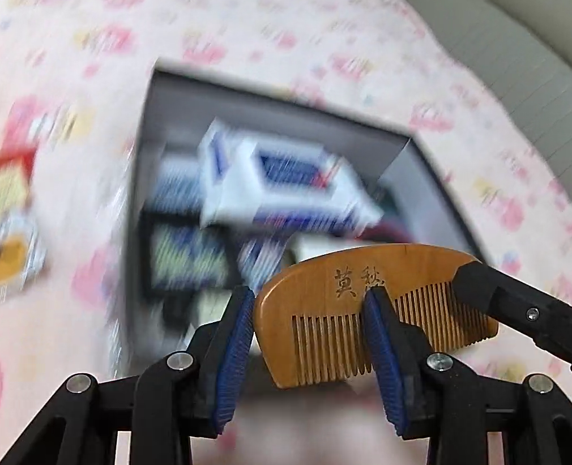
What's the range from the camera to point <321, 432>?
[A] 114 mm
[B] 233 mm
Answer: B
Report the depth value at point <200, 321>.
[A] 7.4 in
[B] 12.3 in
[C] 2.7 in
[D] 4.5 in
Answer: A
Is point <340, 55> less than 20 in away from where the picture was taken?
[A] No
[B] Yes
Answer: A
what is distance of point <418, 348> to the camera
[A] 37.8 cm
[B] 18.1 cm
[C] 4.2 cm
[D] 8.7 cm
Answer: D
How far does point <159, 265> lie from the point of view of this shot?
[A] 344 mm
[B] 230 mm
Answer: B
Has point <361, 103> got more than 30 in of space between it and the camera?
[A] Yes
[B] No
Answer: B
